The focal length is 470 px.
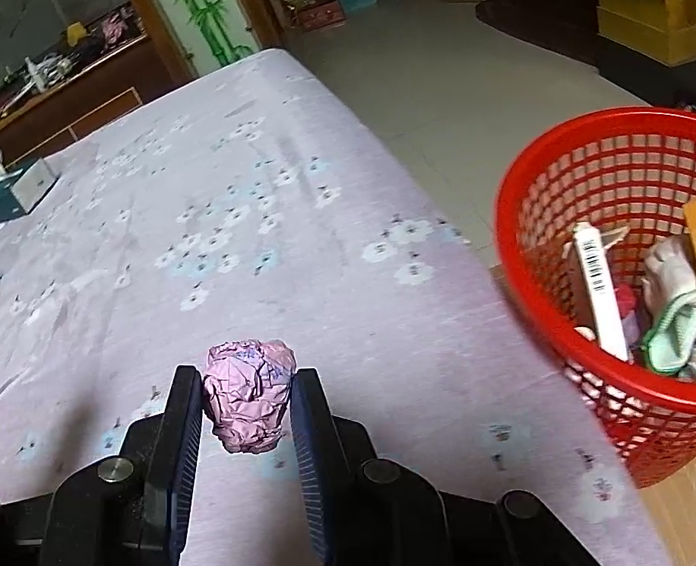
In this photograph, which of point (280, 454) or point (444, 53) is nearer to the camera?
point (280, 454)

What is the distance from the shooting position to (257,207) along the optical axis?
35.9cm

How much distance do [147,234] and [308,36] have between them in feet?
12.46

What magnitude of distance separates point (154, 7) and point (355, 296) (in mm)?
1104

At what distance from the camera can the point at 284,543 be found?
0.543ft

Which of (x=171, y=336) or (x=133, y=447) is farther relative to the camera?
(x=171, y=336)

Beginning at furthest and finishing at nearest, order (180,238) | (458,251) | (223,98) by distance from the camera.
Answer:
(223,98), (180,238), (458,251)

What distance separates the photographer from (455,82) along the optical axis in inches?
85.95

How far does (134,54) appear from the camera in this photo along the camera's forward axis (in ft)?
3.28

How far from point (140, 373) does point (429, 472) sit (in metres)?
0.18

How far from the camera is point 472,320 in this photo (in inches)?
8.56

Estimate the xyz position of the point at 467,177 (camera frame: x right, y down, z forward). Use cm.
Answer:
(43.7, -36.2, 159.9)

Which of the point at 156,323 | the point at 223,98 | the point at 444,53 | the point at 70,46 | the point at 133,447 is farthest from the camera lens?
the point at 444,53

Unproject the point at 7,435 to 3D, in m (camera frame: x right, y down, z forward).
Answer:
(-0.229, 0.113, 0.248)

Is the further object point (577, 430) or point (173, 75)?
point (173, 75)

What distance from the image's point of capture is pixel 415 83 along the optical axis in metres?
2.30

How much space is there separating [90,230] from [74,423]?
0.26 meters

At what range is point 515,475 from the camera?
15.6 cm

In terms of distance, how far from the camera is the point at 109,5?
992mm

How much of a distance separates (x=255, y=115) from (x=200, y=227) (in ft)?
0.69

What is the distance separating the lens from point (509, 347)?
0.20 metres

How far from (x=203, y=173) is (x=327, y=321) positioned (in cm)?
27.2

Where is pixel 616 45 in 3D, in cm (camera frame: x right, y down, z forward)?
(124.7, -97.7, 160.8)
